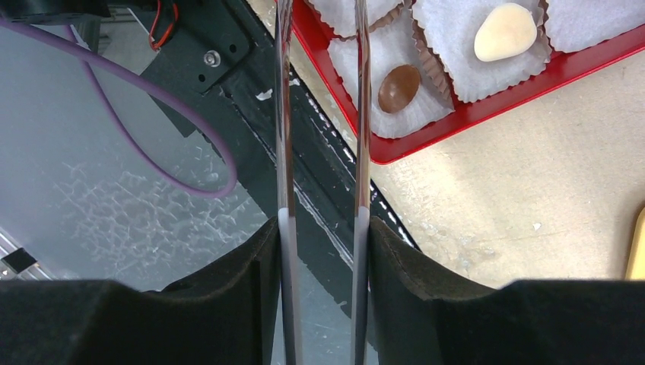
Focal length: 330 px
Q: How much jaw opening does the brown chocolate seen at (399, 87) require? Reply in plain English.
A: Looks like 2.4cm.
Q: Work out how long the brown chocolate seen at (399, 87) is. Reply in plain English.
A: Roughly 3.5cm.
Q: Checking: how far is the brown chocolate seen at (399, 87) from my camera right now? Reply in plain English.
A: Depth: 22.9cm.
